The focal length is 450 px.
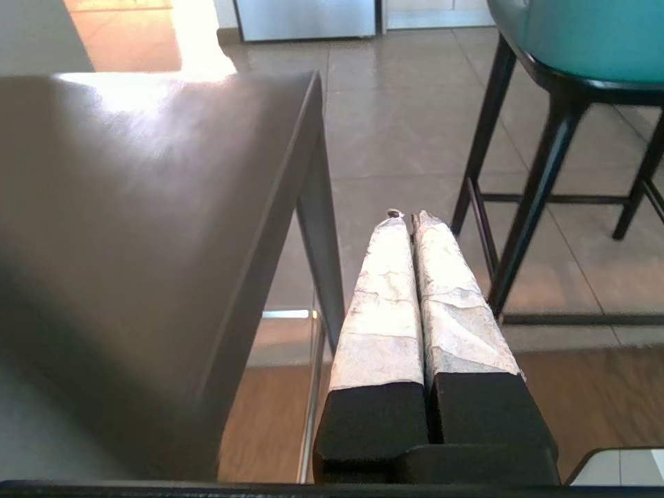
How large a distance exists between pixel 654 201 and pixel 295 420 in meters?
0.81

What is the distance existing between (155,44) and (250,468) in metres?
2.08

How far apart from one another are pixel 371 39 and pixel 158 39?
102.3cm

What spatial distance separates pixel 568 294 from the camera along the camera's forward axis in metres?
0.94

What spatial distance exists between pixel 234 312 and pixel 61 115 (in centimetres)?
28.4

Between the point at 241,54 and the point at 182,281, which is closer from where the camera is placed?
the point at 182,281

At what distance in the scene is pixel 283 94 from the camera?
40.5 cm

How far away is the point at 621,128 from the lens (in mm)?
1400

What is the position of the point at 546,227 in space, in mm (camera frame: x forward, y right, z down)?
(1099, 545, -55)

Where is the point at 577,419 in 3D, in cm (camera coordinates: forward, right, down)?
(74.0, 42.6, 29.7)

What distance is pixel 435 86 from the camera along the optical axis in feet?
5.56

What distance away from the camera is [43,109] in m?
0.41

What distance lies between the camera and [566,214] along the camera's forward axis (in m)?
1.12

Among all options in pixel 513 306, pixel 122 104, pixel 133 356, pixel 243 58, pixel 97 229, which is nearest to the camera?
pixel 133 356

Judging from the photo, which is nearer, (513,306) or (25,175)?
(25,175)

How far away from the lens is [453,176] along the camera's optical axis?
1275mm

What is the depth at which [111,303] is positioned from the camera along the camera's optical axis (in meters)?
0.23

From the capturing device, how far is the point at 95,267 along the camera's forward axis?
253mm

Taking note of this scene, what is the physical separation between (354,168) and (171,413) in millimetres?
1202

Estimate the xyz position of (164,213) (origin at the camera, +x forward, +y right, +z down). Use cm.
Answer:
(28.6, -10.2, -2.2)

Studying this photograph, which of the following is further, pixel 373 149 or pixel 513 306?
pixel 373 149

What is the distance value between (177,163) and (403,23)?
6.939 ft

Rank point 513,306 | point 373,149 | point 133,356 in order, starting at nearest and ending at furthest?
point 133,356 < point 513,306 < point 373,149
